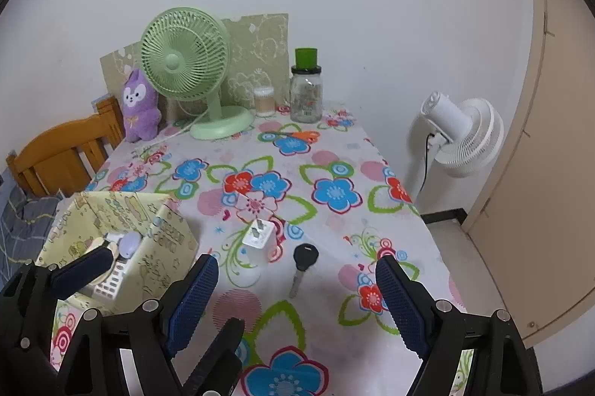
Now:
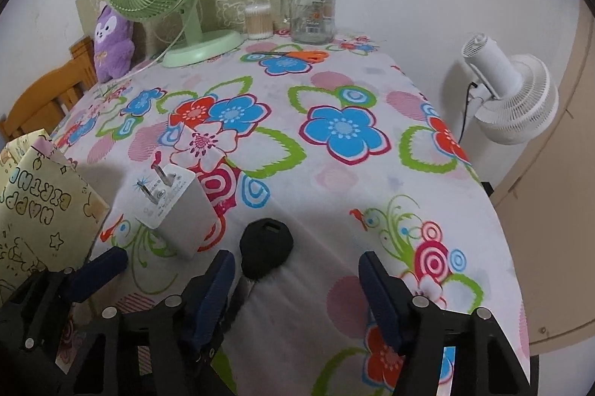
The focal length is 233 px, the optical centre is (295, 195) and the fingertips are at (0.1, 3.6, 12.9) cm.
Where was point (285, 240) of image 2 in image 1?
[315, 252]
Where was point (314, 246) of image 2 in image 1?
[328, 254]
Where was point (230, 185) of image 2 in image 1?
[280, 229]
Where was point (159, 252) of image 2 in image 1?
[246, 265]
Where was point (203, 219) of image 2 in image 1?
[270, 246]
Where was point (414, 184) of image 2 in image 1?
[376, 220]
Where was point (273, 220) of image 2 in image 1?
[308, 244]
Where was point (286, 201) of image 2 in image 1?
[311, 235]
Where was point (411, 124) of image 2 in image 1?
[375, 185]
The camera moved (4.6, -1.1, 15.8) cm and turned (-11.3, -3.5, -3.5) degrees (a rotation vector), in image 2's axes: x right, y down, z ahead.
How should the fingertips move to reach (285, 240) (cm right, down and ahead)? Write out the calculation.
In image 1: (315, 252)
Lens distortion: small
Corrected for the turn = (315, 252) rotated by (11.3, 3.5, 3.5) degrees = (327, 207)
Disparity in x = 327 - 285 = 42 px
Pixels from centre = 327 - 295 = 32 px
Depth = (focal length * move right - pixels from centre * move ahead) / disparity = (233 * 4.6 - 32 * 15.8) / 42 = (1071.8 - 505.6) / 42 = 566.2 / 42 = 13.5 cm
Right of the camera = (x - centre x) * depth / focal length = (285 - 295) * 13.5 / 233 = -0.6 cm
Down from the camera = (y - centre y) * depth / focal length = (240 - 195) * 13.5 / 233 = 2.6 cm
Offset = (right, down, depth) - fingertips = (-0.6, 2.6, 13.5) - (0.1, 3.6, 12.9) = (-0.7, -1.0, 0.6) cm
If I closed now, would that point be between the fingertips? maybe
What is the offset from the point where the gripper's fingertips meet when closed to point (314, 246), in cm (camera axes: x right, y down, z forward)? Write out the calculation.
In image 1: (328, 254)
Lens distortion: small
Corrected for the turn = (328, 254) rotated by (11.3, 3.5, 3.5) degrees = (339, 209)
Disparity in y = 209 - 246 = -37 px
Pixels from centre = 209 - 195 = 14 px
Depth = (focal length * move down - pixels from centre * move ahead) / disparity = (233 * (-1.1) - 14 * 15.8) / (-37) = (-256.3 - 221.2) / (-37) = -477.5 / (-37) = 12.9 cm
Right of the camera = (x - centre x) * depth / focal length = (314 - 295) * 12.9 / 233 = 1.1 cm
Down from the camera = (y - centre y) * depth / focal length = (246 - 195) * 12.9 / 233 = 2.8 cm
Offset = (right, down, depth) - fingertips = (1.1, 2.8, 12.9) - (0.1, 3.6, 12.9) = (1.0, -0.8, 0.0) cm
If I closed now, would that point be between the fingertips? yes
